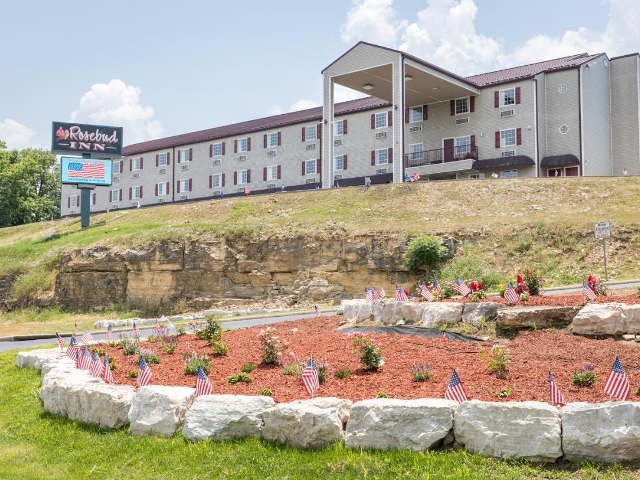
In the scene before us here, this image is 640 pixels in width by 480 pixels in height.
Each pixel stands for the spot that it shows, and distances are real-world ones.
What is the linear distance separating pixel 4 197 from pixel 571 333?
7180 cm

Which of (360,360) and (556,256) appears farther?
(556,256)

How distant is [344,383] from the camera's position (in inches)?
323

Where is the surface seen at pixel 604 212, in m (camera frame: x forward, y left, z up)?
(27.93, -13.53, 1.31)

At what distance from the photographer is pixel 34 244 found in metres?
42.1

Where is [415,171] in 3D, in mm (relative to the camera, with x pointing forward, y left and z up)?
(42127, -6799, 4869)

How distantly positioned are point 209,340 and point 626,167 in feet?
116

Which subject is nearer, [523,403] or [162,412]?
[523,403]

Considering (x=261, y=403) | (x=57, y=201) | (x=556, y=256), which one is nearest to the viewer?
(x=261, y=403)

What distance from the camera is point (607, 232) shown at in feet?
57.5

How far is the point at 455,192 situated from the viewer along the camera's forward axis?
3452cm

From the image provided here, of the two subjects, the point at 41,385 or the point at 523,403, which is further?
the point at 41,385

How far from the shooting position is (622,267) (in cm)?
2336

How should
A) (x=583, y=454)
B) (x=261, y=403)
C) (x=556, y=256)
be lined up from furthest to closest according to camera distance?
1. (x=556, y=256)
2. (x=261, y=403)
3. (x=583, y=454)

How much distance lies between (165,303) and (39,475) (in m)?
26.1

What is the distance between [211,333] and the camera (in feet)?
41.2

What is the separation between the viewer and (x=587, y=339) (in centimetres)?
955

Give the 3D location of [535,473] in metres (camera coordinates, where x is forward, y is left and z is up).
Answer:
(5.53, -2.02, -2.19)

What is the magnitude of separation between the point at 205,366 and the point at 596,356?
6.00m

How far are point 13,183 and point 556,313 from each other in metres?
71.6

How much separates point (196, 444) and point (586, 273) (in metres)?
20.4

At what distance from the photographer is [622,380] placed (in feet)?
21.1

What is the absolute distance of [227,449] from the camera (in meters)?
6.74
